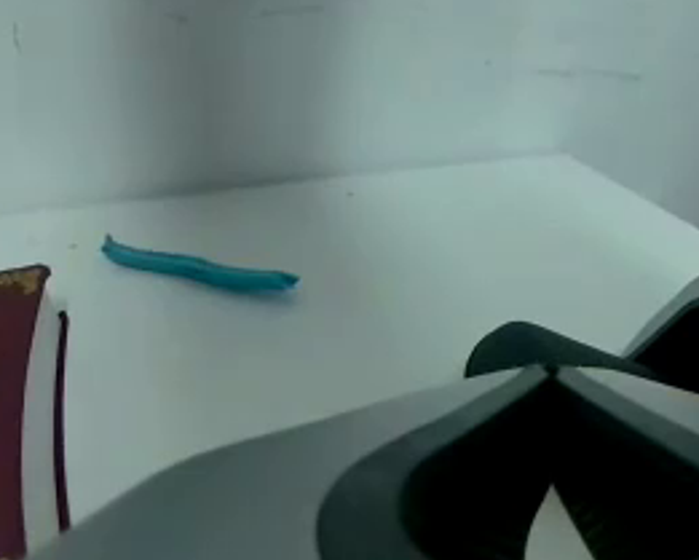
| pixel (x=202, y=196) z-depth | 44.2 cm |
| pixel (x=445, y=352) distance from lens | 27.6 cm |
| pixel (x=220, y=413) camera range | 25.0 cm |
